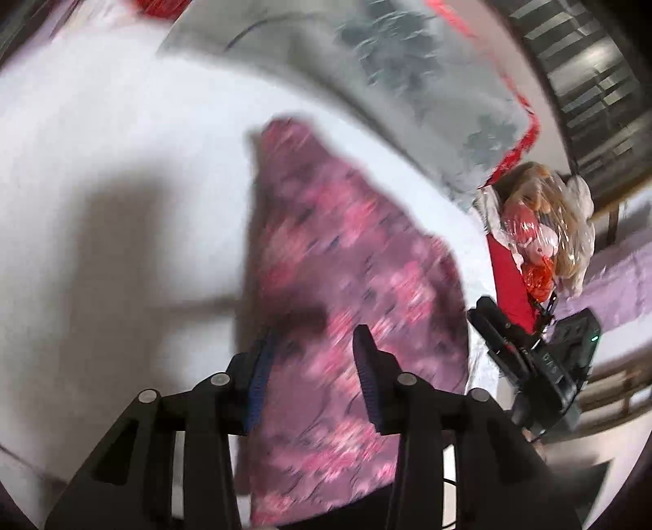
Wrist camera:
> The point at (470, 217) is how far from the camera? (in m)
It's 0.495 meters away.
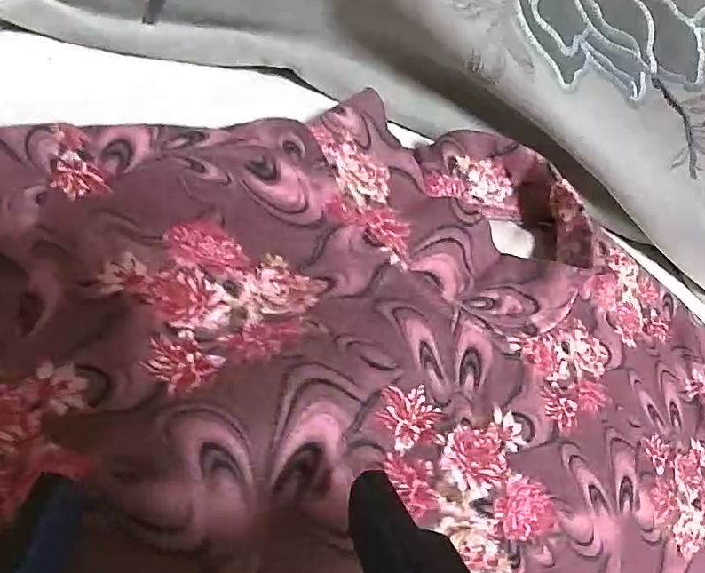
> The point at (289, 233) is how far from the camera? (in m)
It's 0.176 meters away.
